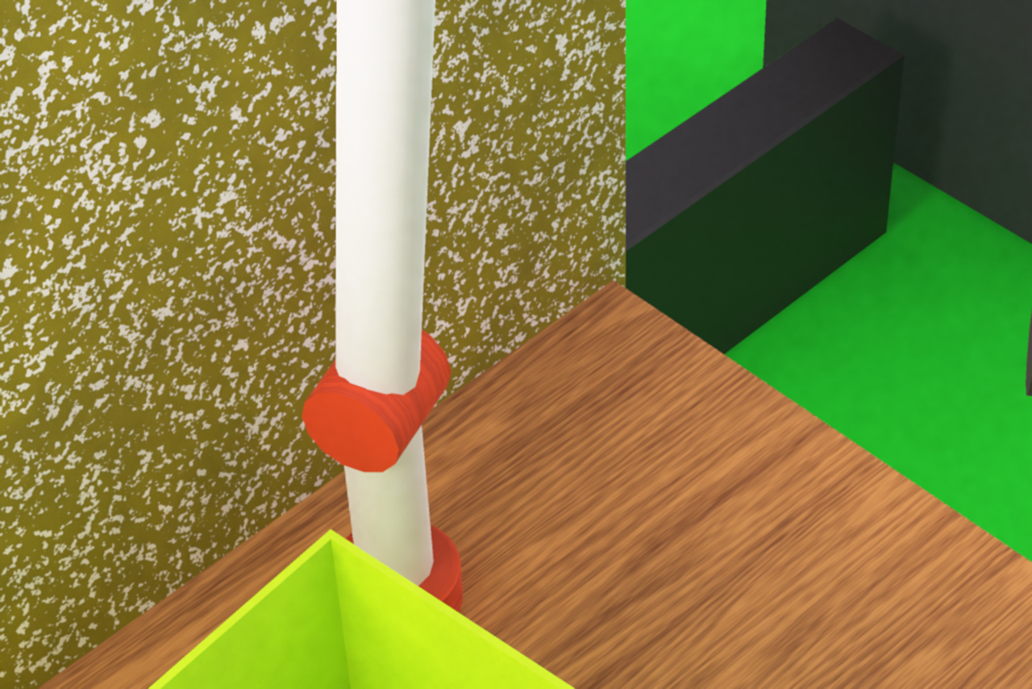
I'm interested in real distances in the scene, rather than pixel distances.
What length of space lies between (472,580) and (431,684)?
0.182 meters

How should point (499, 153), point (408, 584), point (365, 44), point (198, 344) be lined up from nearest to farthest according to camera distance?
point (365, 44)
point (408, 584)
point (198, 344)
point (499, 153)

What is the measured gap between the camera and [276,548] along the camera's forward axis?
1453 mm

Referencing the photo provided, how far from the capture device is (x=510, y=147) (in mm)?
1447

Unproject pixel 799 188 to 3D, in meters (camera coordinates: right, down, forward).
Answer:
(0.293, -0.161, 2.542)

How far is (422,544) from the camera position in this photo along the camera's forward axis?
1.367 m

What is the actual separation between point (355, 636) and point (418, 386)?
134mm

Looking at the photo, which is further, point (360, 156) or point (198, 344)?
point (198, 344)

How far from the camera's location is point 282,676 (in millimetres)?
1258

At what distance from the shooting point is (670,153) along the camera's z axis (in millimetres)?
2454

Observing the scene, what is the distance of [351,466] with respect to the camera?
1.298 m

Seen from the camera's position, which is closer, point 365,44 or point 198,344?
point 365,44

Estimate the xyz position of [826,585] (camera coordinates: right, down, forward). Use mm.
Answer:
(179, 139, 1420)

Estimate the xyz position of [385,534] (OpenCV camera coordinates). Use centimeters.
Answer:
(-7.1, 10.4, 134.6)

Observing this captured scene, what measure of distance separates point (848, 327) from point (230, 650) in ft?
4.996

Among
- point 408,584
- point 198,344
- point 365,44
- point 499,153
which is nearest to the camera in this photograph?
point 365,44

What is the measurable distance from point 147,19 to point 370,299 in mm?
173

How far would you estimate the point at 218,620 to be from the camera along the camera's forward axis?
1.416m

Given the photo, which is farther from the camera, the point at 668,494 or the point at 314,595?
the point at 668,494

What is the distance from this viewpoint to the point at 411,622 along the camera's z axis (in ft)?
4.029

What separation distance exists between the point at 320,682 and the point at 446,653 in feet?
0.330

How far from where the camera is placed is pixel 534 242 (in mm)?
1516

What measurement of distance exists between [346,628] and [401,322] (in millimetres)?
170
